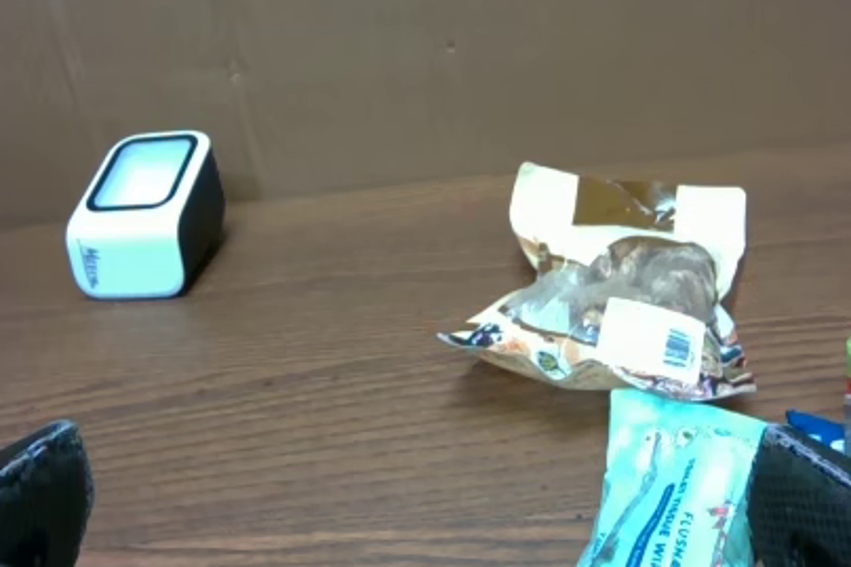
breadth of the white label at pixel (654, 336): 4.8 centimetres
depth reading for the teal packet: 24.4 centimetres
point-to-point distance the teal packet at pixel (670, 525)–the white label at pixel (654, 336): 11.5 centimetres
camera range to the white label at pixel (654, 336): 34.4 centimetres
